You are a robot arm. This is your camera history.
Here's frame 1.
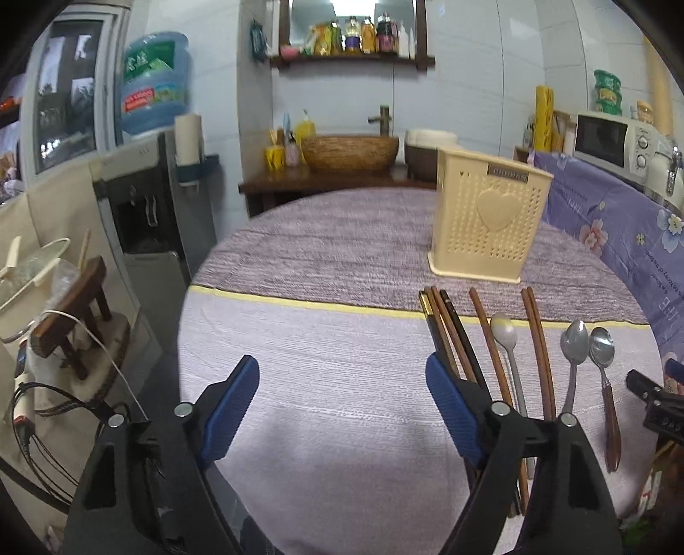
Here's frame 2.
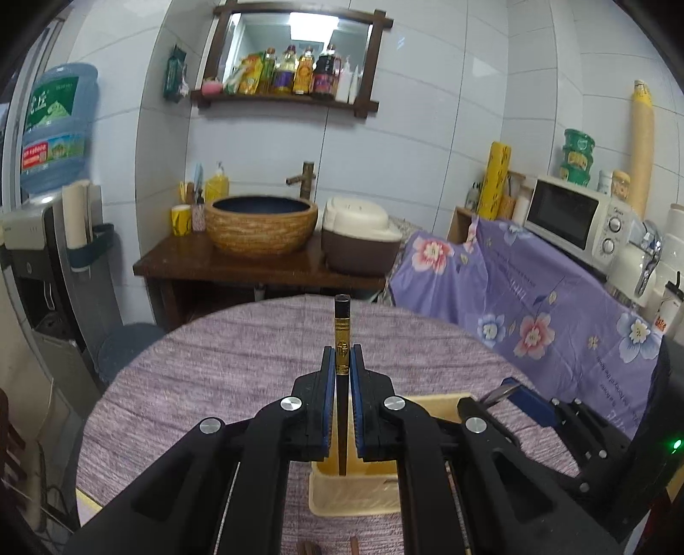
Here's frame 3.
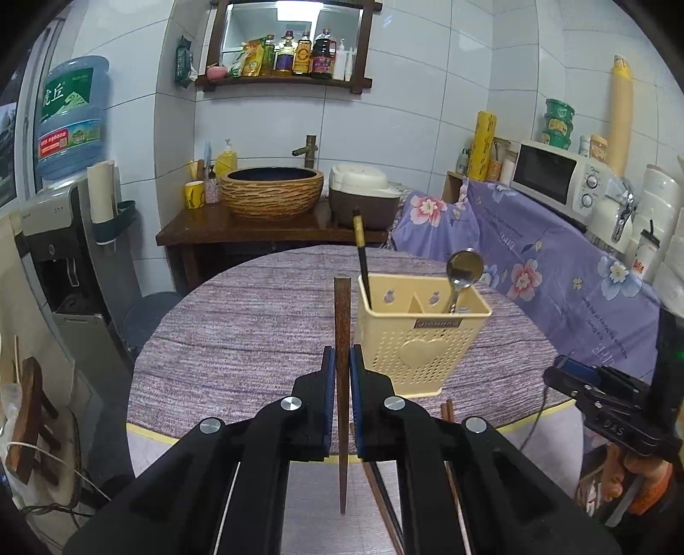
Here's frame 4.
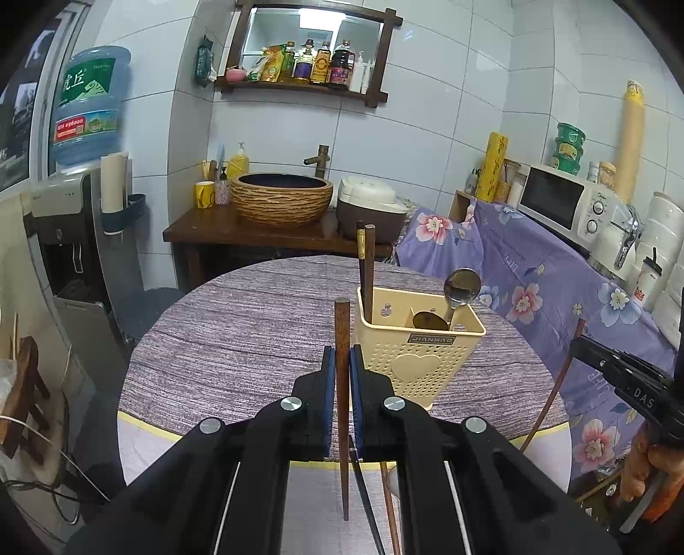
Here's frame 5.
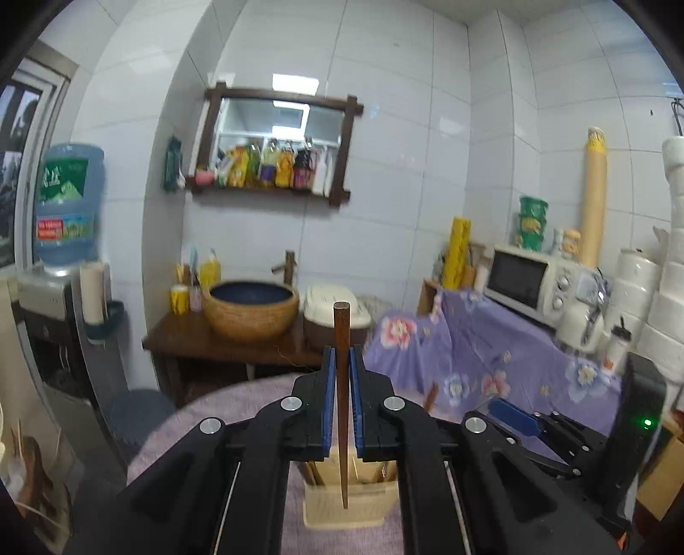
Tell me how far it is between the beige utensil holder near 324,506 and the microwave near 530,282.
Looks like 99.0 centimeters.
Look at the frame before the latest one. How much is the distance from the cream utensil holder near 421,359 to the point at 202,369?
My estimate is 29.7 centimeters.
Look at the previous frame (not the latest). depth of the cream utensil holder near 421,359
Close to 26.8 centimeters.
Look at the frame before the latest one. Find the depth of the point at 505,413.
The camera is 32.9 centimeters from the point at 505,413.
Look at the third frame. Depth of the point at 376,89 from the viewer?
Close to 96.0 centimeters.
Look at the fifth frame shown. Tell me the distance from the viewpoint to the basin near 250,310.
That's 81.5 centimeters.
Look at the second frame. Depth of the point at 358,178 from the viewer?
Depth: 107.2 centimeters.
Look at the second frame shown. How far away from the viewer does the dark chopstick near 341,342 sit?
The dark chopstick near 341,342 sits about 11.4 centimeters away.
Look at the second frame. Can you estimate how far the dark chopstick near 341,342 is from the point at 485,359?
About 48.2 centimeters, straight-line.
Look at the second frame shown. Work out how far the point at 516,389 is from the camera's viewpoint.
Somewhere near 15.5 centimeters.
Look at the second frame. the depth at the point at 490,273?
It's 92.7 centimeters away.
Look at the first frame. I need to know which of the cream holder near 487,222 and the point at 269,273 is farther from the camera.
It would be the point at 269,273.
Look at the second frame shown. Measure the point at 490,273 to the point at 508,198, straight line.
My estimate is 37.4 centimeters.
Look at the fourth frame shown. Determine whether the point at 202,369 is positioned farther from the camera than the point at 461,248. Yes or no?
no
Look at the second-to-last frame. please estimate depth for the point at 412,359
I'd say 26.8 centimeters.
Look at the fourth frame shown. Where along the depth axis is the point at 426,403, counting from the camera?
About 32.7 centimeters.
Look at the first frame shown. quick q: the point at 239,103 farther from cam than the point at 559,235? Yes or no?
yes
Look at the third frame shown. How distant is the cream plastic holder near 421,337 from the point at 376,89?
My estimate is 119.7 centimeters.
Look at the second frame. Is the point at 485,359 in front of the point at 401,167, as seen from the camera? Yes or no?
yes
